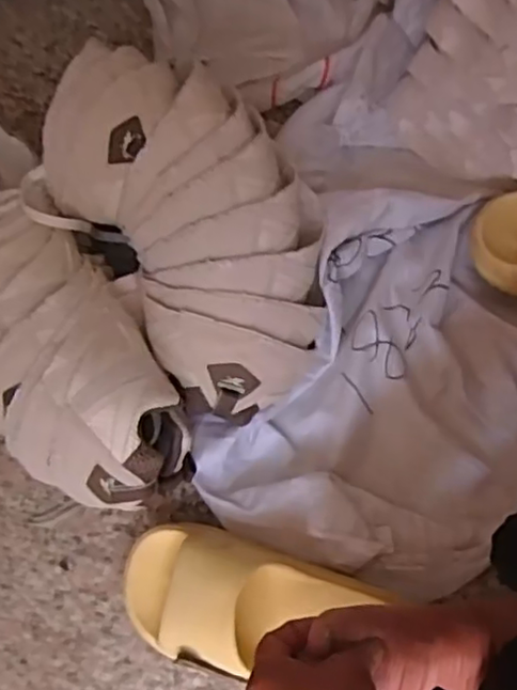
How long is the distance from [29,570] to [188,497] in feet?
0.488

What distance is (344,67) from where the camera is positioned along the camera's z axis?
74.5 centimetres

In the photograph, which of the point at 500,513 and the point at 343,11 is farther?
the point at 343,11

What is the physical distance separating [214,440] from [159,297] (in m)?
0.129

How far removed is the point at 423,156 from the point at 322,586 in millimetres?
448

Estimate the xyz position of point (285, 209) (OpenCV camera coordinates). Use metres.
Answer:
(0.025, -0.111, 0.577)

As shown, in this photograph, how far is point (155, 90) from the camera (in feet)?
1.986

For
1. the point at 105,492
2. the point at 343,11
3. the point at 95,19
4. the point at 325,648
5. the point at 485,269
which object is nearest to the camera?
the point at 325,648

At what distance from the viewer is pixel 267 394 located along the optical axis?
1.906 ft

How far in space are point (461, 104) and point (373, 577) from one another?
44.9 centimetres

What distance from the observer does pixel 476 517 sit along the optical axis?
55.6 cm

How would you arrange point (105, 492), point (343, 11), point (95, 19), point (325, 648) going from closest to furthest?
point (325, 648) → point (105, 492) → point (343, 11) → point (95, 19)

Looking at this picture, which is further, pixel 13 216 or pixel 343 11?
pixel 343 11

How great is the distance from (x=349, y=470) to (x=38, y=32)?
2.184 ft

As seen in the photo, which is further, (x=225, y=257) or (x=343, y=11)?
(x=343, y=11)

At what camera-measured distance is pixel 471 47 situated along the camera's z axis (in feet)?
2.028

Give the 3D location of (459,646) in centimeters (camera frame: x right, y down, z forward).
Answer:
(13.5, 20.2, 43.5)

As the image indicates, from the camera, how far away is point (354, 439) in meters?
0.590

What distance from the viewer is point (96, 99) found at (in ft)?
2.011

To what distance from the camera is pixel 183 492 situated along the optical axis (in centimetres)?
61.8

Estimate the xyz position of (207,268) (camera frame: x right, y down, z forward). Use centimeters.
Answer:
(-3.9, -6.1, 57.0)

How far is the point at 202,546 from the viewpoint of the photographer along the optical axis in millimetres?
533

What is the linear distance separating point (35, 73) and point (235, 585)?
2.157ft
